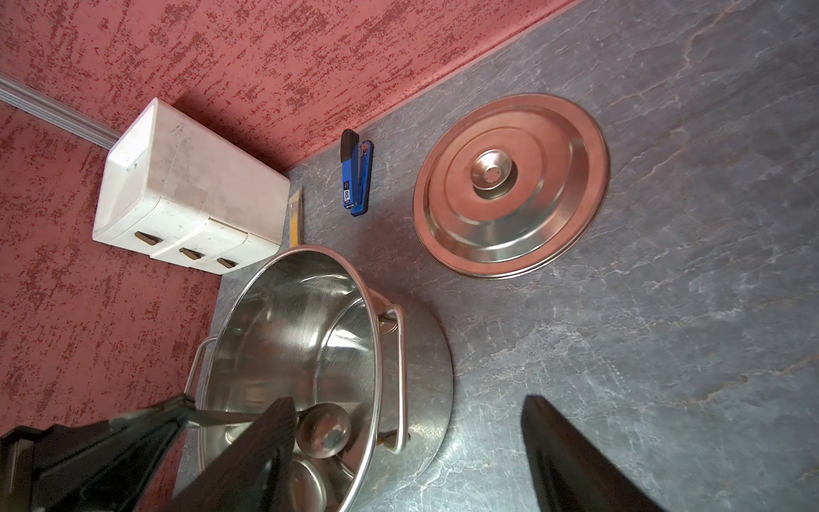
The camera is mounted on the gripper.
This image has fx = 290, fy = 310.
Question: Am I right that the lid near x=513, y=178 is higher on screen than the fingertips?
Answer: yes

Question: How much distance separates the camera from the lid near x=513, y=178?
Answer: roughly 0.374 m

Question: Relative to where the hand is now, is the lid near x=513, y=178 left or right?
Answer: right

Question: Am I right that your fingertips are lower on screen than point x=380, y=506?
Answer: no

